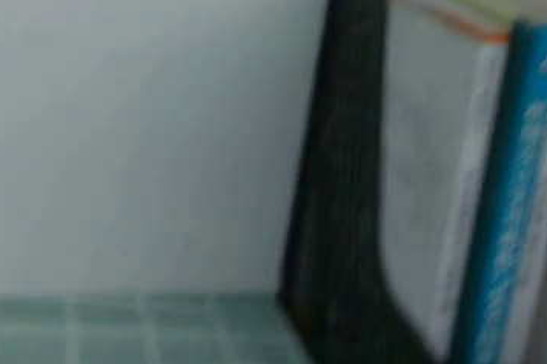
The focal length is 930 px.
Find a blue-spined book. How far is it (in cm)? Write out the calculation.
Pixel: (504, 212)
Edge pixels: (480, 202), (532, 213)
Size in the image = sqrt((532 - 480)^2 + (213 - 202)^2) = 53 px
Physical size ≈ 2.6 cm
Depth = focal length * physical size / size in the image = 930 * 2.6 / 53 = 45.6 cm
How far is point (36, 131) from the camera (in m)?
0.575
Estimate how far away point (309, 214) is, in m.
0.623
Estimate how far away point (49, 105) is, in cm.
57.2
